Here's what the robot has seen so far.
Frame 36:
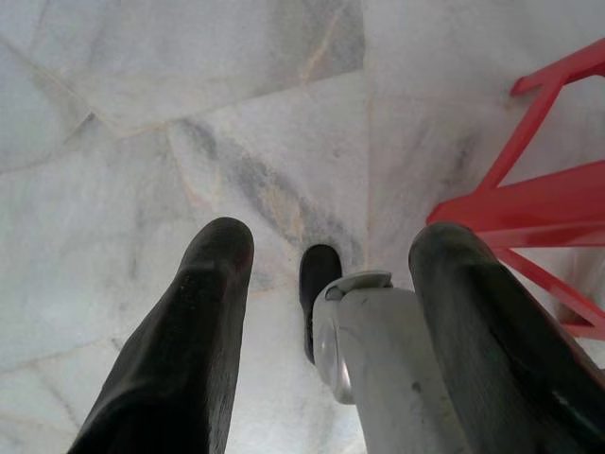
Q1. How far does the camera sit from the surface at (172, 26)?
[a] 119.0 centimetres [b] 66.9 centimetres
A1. b

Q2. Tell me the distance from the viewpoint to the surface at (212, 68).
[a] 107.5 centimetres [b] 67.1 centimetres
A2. b

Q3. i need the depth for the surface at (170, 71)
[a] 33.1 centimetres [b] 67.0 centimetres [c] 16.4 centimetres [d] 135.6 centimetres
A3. b

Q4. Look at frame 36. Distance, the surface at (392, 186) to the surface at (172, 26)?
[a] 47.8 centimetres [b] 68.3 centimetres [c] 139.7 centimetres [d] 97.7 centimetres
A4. a

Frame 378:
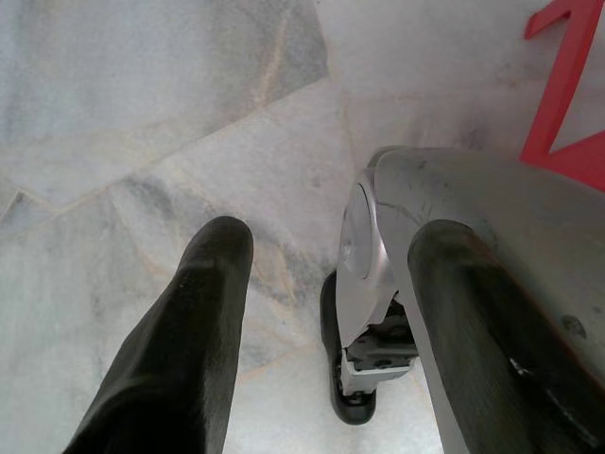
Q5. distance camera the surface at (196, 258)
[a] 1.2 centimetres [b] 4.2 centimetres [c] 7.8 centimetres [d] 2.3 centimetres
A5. c

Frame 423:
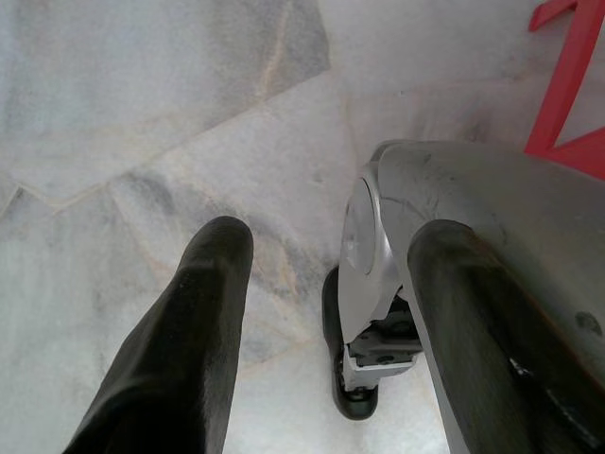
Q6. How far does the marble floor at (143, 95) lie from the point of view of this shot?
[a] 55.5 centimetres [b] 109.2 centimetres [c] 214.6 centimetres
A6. a

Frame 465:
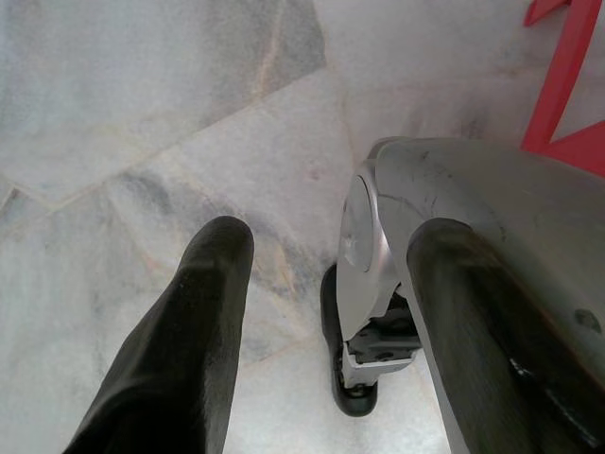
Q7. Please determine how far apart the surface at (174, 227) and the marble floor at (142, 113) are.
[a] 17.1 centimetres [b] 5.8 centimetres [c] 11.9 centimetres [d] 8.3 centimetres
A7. a

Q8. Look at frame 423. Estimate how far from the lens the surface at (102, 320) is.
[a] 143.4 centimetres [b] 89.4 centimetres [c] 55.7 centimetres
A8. c

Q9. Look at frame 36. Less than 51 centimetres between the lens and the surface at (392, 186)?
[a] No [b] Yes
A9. a

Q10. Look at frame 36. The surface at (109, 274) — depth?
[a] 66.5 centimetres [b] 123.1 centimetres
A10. a

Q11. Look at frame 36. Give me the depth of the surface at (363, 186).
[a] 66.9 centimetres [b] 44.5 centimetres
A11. a

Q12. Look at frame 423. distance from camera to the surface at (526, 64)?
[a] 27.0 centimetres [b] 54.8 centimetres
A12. b

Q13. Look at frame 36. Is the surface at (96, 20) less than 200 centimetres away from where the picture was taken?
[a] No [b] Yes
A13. b

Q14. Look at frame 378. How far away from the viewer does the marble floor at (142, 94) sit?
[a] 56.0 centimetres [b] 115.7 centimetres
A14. a

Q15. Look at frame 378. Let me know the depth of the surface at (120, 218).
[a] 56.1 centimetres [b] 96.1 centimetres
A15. a

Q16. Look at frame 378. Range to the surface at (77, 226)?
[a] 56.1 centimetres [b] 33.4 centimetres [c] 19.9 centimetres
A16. a

